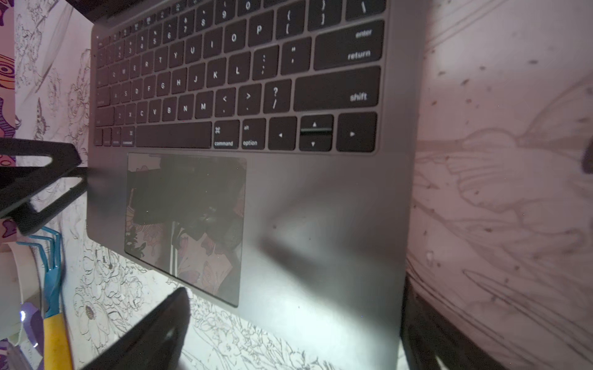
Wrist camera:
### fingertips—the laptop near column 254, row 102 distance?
4.0 inches

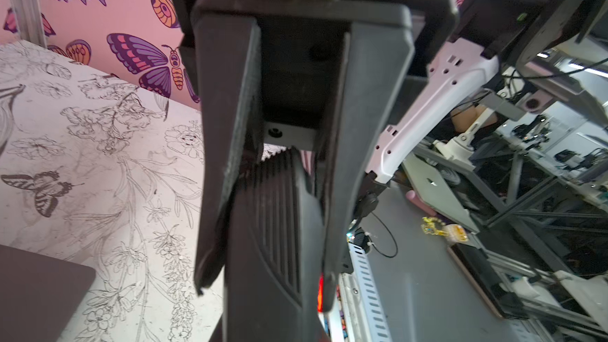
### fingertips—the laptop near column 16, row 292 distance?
11.4 inches

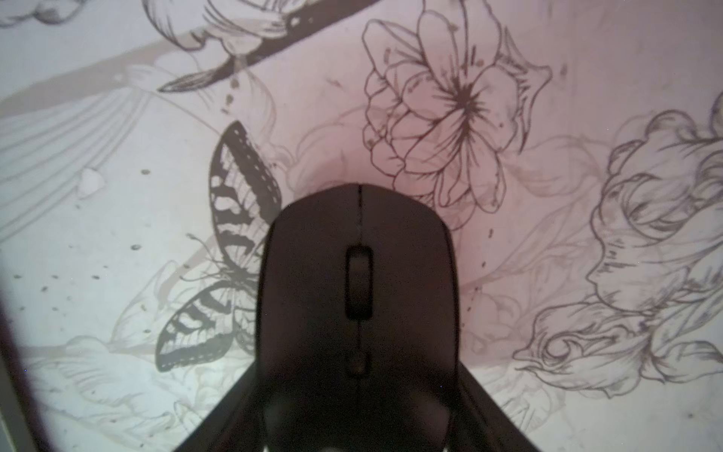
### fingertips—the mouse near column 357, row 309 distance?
1.6 inches

